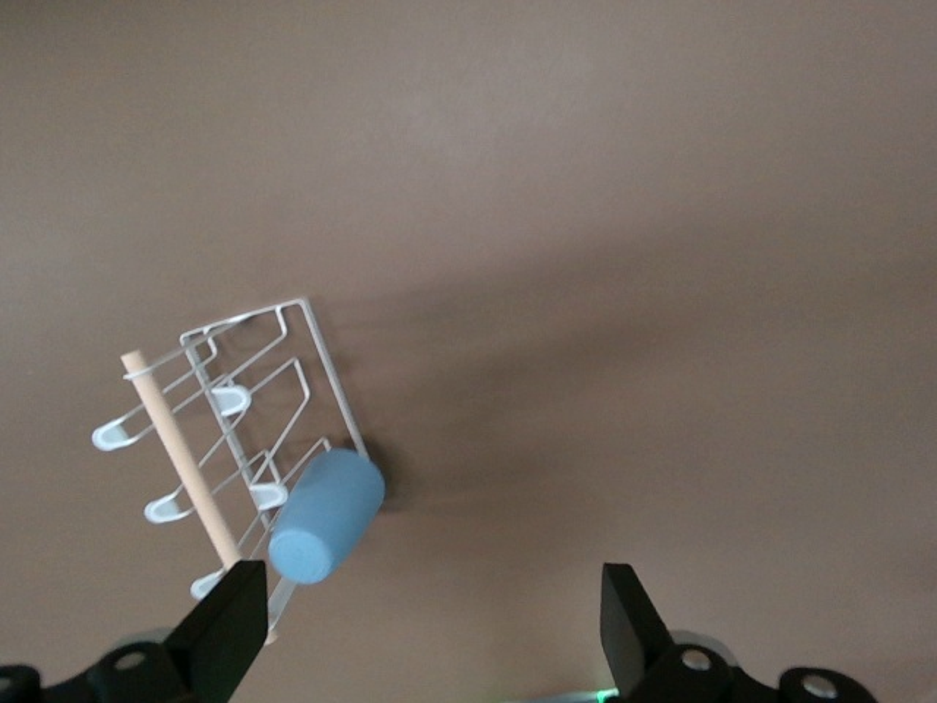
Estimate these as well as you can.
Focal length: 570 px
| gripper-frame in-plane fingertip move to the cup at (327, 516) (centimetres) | 11.0 left / 9.3 down |
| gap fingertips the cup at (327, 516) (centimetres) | 32.6 |
